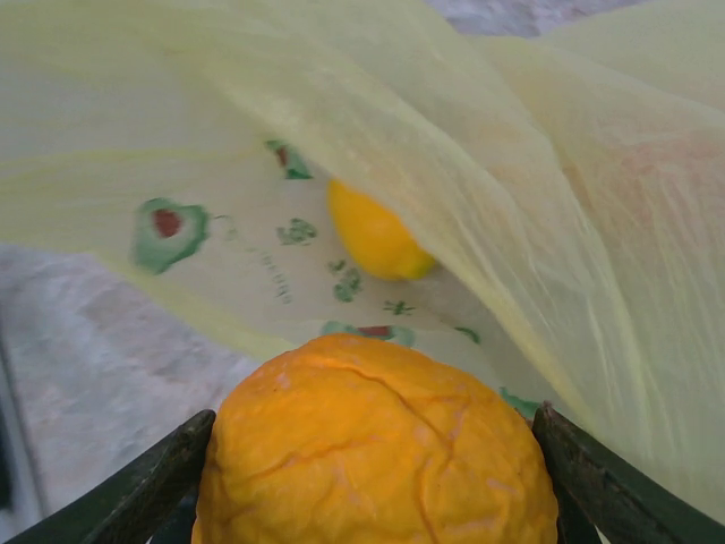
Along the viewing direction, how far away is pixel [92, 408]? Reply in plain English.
From where the picture was taken, pixel [92, 408] is about 0.277 meters away.
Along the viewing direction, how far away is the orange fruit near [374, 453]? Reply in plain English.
From where the picture was taken, the orange fruit near [374, 453] is about 0.070 meters away.
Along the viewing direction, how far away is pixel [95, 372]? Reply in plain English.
From where the picture was taken, pixel [95, 372] is about 0.289 meters away.
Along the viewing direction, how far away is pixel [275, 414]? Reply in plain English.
From where the picture was taken, pixel [275, 414] is about 0.079 meters away.
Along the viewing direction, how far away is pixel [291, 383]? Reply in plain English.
From where the picture was taken, pixel [291, 383] is about 0.084 meters away.
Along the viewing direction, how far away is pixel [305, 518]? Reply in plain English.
From where the picture was taken, pixel [305, 518] is about 0.066 meters away.
